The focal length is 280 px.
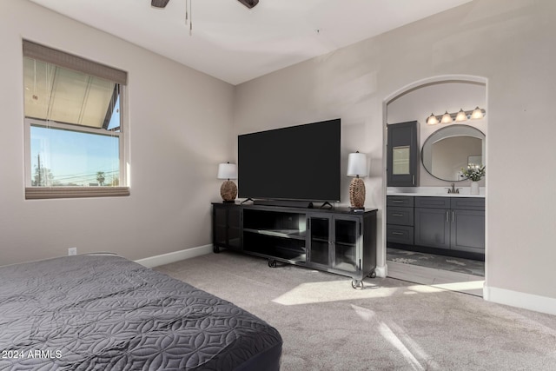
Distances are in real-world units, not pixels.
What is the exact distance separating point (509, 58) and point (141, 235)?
4150 mm

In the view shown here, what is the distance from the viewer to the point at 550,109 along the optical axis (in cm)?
223

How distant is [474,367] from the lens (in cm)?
156

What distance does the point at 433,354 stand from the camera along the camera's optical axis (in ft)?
5.52

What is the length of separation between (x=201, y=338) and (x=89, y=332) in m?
0.34

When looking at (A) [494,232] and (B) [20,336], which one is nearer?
(B) [20,336]

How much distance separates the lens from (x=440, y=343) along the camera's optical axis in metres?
1.80

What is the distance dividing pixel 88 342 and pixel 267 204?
294cm

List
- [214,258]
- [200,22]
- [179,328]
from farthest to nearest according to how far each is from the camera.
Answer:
[214,258]
[200,22]
[179,328]

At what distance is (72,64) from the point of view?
2.83m

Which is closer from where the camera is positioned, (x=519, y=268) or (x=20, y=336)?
(x=20, y=336)

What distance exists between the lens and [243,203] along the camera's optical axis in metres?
3.98

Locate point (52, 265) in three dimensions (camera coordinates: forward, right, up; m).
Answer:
(1.58, -1.29, -0.46)

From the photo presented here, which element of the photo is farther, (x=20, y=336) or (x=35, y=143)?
(x=35, y=143)

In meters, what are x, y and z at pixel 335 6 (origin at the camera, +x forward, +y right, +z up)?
(2.60, 0.54, 1.68)

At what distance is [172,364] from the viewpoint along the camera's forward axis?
0.73m

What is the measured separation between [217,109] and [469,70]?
3232mm

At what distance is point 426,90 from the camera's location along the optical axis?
4598 millimetres

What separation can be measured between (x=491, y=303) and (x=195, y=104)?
4060mm

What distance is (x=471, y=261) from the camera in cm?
371

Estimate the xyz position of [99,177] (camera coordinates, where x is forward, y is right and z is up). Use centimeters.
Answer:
(312, -201, 9)

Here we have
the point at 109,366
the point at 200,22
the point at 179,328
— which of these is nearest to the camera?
the point at 109,366

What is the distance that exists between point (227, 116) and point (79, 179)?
88.7 inches
